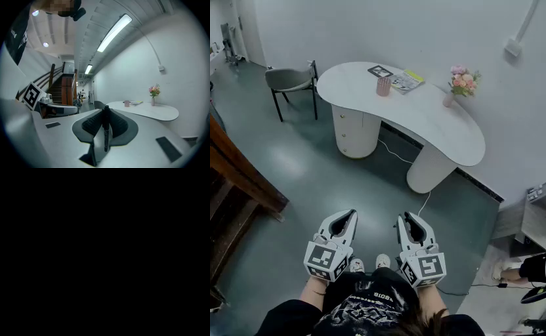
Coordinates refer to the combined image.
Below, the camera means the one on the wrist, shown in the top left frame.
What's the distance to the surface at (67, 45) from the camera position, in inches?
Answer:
Somewhere near 103.1 inches.
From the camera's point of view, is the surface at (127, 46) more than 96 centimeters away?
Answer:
yes
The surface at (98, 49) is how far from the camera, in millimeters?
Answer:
I'd estimate 1354 millimeters.
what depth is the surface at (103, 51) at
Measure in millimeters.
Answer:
It's 1933 millimeters away.
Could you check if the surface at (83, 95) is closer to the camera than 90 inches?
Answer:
no
